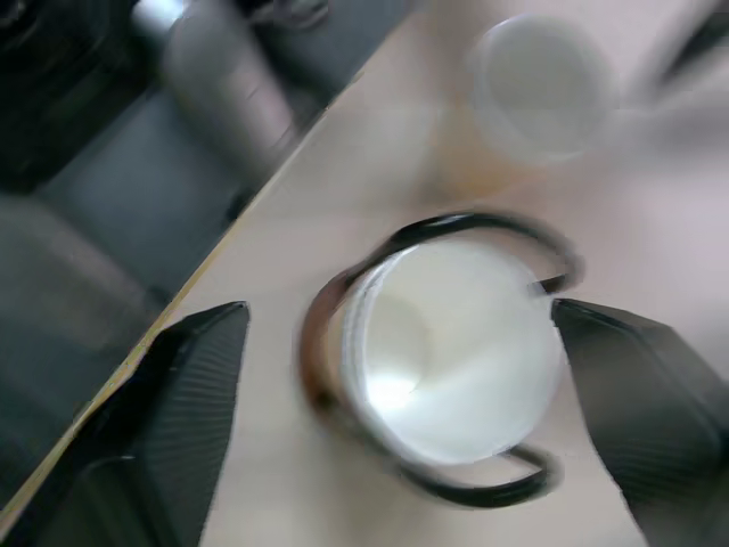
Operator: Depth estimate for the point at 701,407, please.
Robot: ~2.4 inches
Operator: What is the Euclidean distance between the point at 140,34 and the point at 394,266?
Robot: ~13.2 inches
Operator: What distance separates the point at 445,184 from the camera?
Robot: ~10.9 inches
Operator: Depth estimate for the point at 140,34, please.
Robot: ~14.1 inches
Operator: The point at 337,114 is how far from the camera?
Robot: ~10.8 inches
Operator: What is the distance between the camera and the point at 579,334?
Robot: ~3.6 inches
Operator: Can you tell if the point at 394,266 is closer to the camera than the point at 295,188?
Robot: yes
